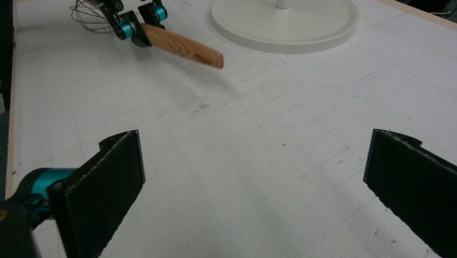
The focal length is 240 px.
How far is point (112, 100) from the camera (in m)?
0.234
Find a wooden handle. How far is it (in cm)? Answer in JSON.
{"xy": [165, 40], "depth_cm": 23.7}
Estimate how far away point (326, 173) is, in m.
0.173
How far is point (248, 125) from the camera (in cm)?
20.7
